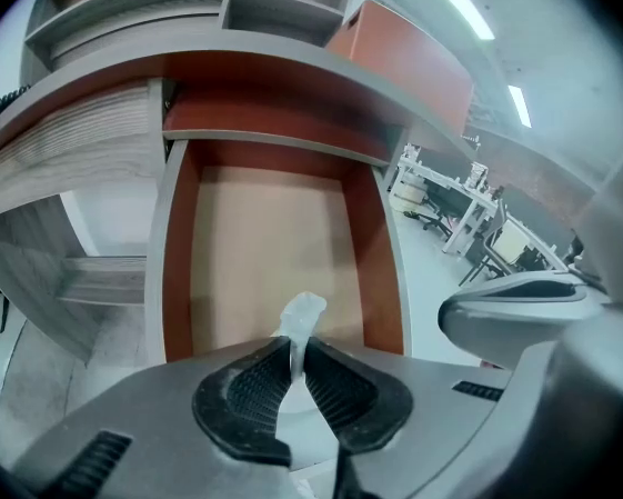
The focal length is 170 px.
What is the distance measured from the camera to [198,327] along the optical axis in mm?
113

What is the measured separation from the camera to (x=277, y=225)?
0.165 meters

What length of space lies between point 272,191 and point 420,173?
254.6 centimetres

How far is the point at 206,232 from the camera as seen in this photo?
0.133 metres

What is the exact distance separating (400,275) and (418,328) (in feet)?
4.640

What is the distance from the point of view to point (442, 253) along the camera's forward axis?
1784mm

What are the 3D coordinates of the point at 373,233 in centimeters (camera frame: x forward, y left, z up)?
(17.6, -6.7, 1.7)

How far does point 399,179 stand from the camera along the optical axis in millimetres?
2294

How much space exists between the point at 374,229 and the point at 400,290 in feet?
0.223

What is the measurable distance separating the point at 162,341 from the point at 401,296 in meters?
0.186

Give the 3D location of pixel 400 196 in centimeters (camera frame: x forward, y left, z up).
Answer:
(233.7, -135.5, 80.6)

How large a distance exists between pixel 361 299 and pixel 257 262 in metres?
0.123

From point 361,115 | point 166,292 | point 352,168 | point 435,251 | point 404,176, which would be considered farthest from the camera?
point 404,176

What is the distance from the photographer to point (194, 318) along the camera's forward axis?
114 mm

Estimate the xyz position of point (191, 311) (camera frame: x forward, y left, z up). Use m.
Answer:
(0.114, 0.100, -0.053)

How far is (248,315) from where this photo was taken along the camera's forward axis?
0.134 m

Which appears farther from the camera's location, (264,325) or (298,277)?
(298,277)

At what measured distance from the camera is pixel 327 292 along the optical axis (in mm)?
171

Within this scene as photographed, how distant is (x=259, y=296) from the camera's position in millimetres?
143

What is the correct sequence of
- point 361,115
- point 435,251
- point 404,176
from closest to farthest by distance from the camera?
point 361,115 < point 435,251 < point 404,176

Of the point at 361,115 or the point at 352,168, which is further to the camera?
the point at 352,168

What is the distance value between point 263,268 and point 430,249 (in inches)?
88.07

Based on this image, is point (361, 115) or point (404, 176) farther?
point (404, 176)
